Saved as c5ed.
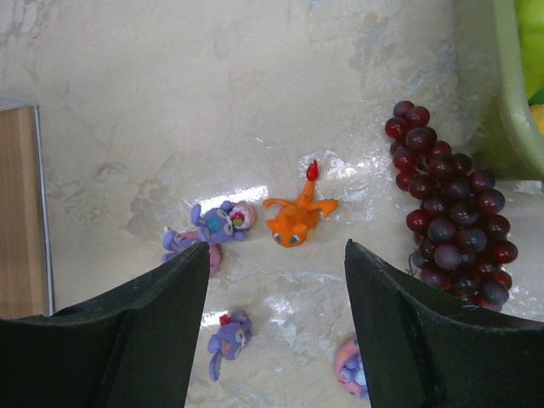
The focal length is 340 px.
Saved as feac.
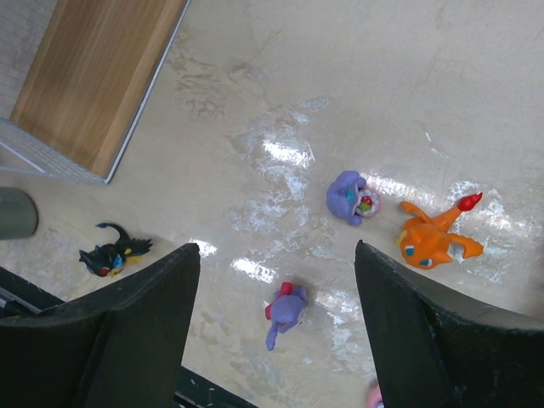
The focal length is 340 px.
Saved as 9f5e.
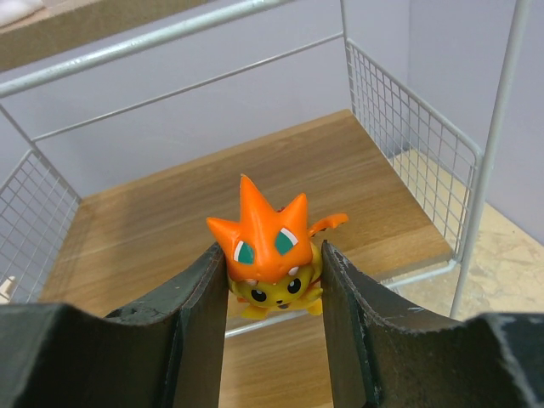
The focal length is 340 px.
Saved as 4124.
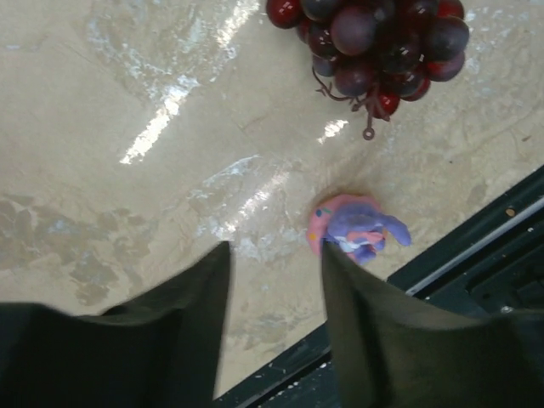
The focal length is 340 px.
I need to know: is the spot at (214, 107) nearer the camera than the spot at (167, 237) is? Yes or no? yes
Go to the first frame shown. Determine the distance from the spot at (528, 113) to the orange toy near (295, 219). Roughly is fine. 186 millimetres
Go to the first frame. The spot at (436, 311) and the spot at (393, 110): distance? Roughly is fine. 284 millimetres
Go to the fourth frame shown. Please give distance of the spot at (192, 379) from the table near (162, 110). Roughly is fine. 197 millimetres
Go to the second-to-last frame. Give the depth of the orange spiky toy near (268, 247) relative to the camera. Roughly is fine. 119 millimetres
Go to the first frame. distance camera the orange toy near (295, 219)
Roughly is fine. 300 millimetres
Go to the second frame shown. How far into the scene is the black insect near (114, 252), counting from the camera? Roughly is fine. 366 millimetres
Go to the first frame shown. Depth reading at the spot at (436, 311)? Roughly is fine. 73 millimetres
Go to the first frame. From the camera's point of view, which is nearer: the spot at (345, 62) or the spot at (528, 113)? the spot at (528, 113)
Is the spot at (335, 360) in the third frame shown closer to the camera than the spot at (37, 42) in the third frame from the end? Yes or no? yes
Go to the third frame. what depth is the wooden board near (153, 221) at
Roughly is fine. 284 millimetres
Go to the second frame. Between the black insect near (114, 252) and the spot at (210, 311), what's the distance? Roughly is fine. 124 millimetres
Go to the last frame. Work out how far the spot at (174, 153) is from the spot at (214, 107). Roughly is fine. 47 millimetres
